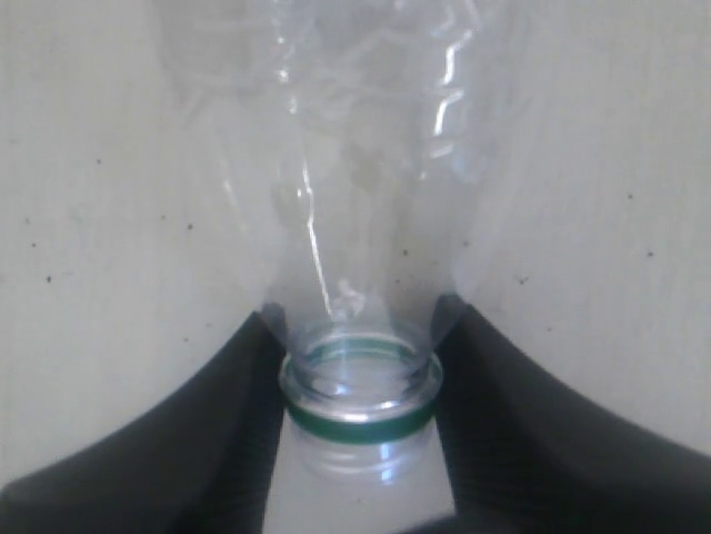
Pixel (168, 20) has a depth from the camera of 129 mm.
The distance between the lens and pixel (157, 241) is 137 mm.
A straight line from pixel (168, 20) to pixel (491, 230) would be 89 mm long.
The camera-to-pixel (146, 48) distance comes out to 134 mm.
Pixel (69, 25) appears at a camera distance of 136 mm.
